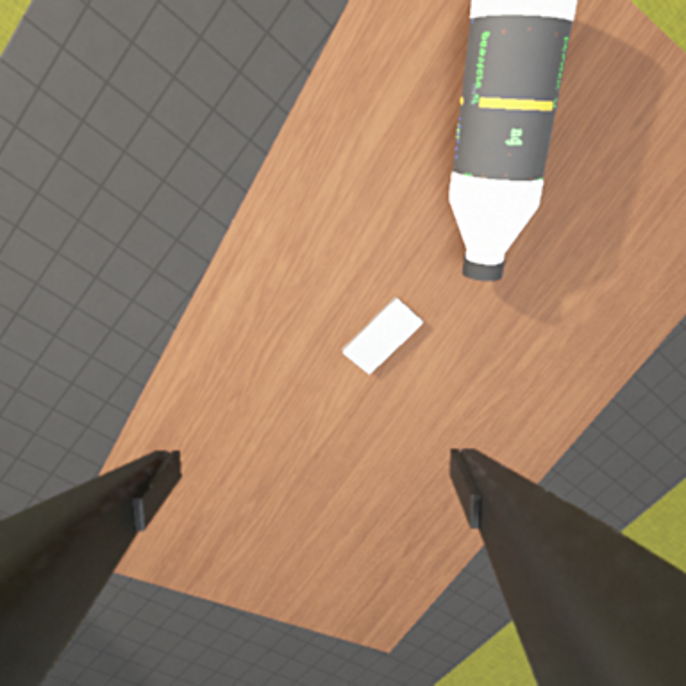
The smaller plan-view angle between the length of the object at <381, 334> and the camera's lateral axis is 46 degrees.
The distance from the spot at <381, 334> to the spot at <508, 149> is 6.7 in.
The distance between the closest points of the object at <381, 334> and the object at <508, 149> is 2.1 in.
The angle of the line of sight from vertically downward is 26 degrees.
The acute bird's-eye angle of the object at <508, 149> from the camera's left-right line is 88 degrees.
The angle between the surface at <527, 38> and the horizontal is 11 degrees.
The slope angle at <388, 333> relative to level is 0 degrees.
